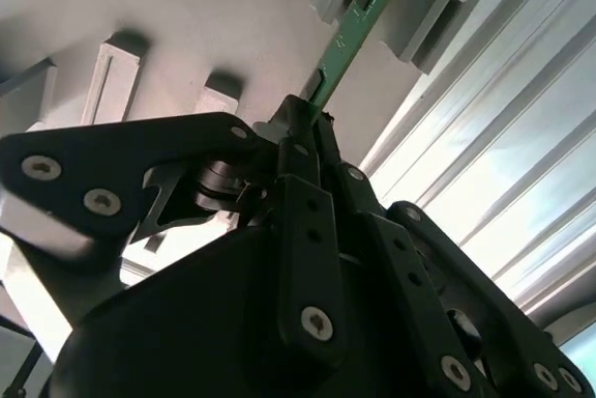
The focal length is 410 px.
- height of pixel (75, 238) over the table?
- 13.5 centimetres.
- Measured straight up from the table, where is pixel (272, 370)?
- 15.0 centimetres.
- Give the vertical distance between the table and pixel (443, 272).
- 10.9 centimetres.
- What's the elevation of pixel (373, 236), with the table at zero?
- 11.3 centimetres.
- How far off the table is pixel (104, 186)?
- 12.3 centimetres.
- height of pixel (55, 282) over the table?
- 13.9 centimetres.
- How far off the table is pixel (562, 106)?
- 0.0 centimetres.
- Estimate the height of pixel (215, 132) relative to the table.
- 8.8 centimetres.
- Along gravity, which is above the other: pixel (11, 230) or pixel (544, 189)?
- Pixel (11, 230).
